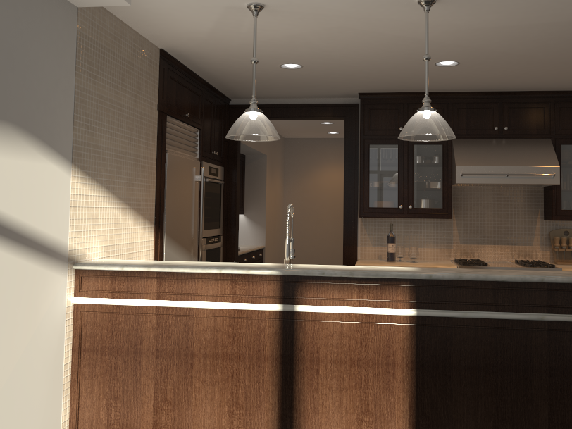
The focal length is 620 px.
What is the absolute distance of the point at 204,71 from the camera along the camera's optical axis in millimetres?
5340

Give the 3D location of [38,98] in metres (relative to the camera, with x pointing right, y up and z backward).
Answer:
(-1.20, 0.57, -3.02)

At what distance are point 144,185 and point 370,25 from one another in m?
1.89

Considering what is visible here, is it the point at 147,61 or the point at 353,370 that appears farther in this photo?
the point at 147,61

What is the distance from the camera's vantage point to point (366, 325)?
10.5 ft

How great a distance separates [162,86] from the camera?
183 inches

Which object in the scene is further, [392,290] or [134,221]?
[134,221]

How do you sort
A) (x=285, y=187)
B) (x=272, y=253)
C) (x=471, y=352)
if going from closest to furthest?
(x=471, y=352) < (x=272, y=253) < (x=285, y=187)

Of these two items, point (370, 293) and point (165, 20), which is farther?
point (165, 20)

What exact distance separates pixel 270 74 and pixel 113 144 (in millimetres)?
1968

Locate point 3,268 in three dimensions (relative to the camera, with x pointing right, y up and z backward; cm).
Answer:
(-125, -24, -280)

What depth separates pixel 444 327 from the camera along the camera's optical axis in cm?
315

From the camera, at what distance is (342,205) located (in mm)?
10052

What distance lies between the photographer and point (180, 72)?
16.7ft

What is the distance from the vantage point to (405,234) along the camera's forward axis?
21.1ft

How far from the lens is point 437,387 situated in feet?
10.4

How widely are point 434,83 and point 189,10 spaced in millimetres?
2773

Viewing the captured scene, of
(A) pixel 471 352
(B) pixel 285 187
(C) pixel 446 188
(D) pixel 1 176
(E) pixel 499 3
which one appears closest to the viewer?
(D) pixel 1 176

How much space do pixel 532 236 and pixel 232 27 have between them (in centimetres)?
387

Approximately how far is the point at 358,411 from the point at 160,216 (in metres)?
2.21

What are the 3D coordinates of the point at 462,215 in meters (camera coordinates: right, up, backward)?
(1.80, -0.01, -6.33)

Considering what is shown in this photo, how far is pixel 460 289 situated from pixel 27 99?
7.53ft

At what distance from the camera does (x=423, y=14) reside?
144 inches
